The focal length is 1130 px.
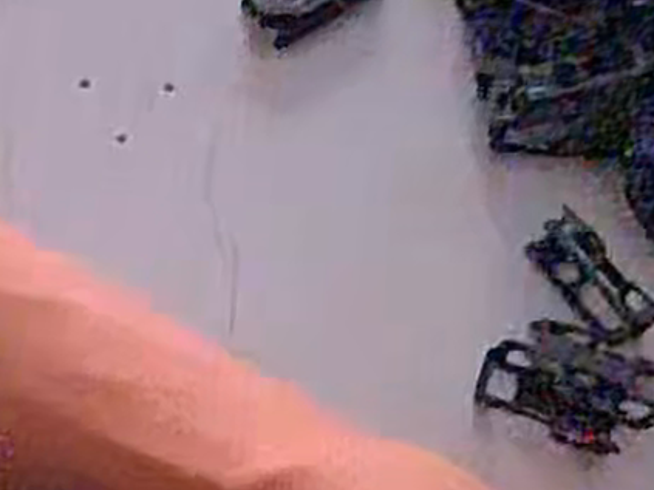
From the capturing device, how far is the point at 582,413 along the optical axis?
331mm

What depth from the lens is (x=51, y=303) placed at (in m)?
0.273

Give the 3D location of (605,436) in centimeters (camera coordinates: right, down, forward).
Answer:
(7.6, 5.3, 33.1)

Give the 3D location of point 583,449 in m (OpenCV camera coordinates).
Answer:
(0.070, 0.056, 0.331)

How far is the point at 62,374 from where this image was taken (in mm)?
264

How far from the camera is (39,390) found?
0.856 ft

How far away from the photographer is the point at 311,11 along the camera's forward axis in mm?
371

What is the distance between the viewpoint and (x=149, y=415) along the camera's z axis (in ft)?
0.877

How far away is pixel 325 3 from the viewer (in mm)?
371

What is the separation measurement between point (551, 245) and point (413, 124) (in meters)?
0.070

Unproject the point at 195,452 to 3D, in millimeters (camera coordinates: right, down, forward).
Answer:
(-31, 48, 267)

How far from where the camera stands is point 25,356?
26.3 cm

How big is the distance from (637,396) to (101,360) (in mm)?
154

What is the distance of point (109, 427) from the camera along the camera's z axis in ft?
0.865
